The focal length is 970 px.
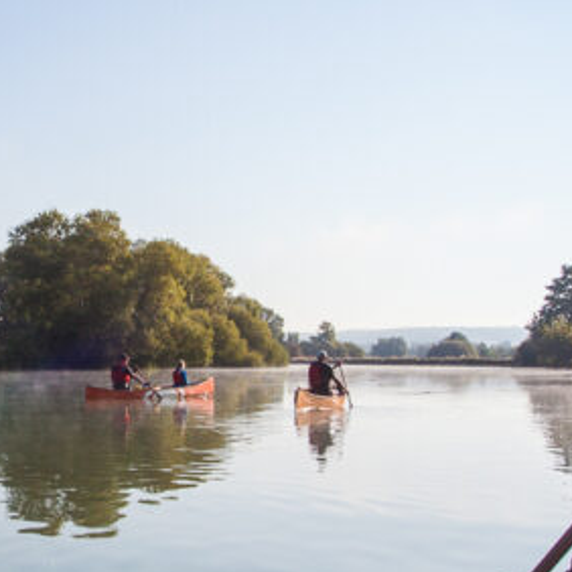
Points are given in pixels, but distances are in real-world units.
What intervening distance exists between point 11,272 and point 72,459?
59.1m

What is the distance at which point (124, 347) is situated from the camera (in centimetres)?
6917

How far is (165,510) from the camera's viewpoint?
34.1 ft

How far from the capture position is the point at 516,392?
41.1 m

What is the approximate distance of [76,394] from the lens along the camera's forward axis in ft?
116

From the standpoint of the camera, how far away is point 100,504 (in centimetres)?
1064

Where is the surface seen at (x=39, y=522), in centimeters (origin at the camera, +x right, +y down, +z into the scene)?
(-248, 239, 939)

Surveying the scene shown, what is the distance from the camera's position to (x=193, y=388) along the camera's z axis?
31453 mm

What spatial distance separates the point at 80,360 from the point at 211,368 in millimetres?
12207

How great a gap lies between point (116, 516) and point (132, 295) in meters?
60.5

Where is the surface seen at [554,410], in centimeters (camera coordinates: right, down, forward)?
(754, 366, 2901)

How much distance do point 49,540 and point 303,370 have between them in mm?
72356

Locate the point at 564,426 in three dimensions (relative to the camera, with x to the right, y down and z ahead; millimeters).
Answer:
(6227, 3283, 23067)

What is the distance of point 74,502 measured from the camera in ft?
35.1

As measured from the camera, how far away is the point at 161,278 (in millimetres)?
70841

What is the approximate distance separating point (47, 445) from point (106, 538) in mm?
8318

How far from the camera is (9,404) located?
1111 inches
